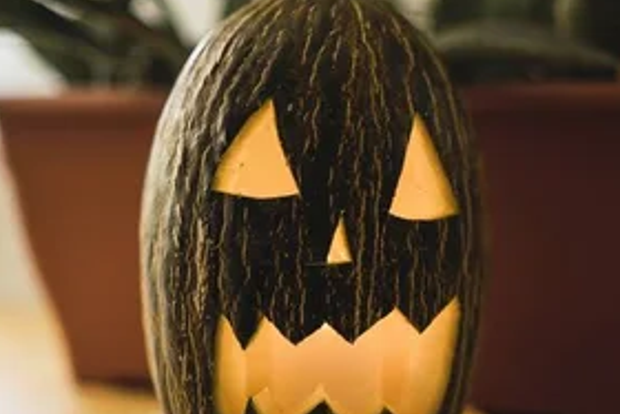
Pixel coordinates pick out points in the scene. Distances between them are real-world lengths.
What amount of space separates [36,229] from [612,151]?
1.16 feet

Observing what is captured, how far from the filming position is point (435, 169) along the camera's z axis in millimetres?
459

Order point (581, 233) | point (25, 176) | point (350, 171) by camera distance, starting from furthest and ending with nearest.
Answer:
point (25, 176) > point (581, 233) > point (350, 171)

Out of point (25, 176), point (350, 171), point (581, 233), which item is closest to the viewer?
point (350, 171)

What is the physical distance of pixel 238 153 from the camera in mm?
449

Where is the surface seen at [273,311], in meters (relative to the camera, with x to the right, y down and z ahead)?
(-0.01, 0.04, 0.44)

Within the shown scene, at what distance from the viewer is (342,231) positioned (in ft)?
1.45

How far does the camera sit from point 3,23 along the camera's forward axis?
0.60m

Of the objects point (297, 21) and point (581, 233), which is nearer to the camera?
point (297, 21)

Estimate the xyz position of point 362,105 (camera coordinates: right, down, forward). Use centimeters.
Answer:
(2, -4, 45)

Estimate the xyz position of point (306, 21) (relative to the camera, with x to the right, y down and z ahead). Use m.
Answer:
(0.00, -0.07, 0.46)

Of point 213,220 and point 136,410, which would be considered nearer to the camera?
point 213,220

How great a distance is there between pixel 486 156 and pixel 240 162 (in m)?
0.22

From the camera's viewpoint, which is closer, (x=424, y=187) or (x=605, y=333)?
(x=424, y=187)

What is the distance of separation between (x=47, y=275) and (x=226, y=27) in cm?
32

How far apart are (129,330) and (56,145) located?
0.12 metres

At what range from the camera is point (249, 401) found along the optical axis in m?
0.45

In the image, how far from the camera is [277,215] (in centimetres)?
44

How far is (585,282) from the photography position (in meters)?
0.62

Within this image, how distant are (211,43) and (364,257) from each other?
0.35ft

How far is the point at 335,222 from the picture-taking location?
44 cm

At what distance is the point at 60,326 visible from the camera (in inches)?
30.2
